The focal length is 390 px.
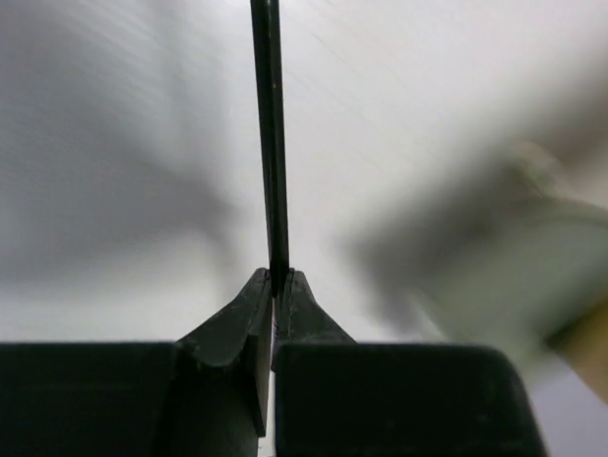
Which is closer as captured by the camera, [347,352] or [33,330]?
[347,352]

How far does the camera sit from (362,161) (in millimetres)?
213

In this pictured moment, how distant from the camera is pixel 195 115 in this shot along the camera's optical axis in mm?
147

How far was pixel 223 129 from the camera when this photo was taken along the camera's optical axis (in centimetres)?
15.7

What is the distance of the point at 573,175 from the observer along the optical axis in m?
0.34

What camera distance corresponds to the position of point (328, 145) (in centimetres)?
19.2

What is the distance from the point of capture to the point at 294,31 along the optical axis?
146 mm

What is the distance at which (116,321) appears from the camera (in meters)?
0.19

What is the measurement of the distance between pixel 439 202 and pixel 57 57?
0.24m

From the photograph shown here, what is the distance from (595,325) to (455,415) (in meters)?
0.26

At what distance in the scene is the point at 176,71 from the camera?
133mm

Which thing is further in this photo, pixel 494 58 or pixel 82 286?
pixel 494 58

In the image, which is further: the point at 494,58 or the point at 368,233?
the point at 368,233

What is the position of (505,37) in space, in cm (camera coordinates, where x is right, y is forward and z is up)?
(10.8, 21.0, 10.2)

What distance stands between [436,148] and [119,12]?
0.19m

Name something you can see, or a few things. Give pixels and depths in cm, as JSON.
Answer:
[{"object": "thin black brush", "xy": [271, 143], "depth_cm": 10.4}]

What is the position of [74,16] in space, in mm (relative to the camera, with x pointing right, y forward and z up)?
(-66, 109, 61)

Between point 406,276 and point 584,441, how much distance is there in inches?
22.89
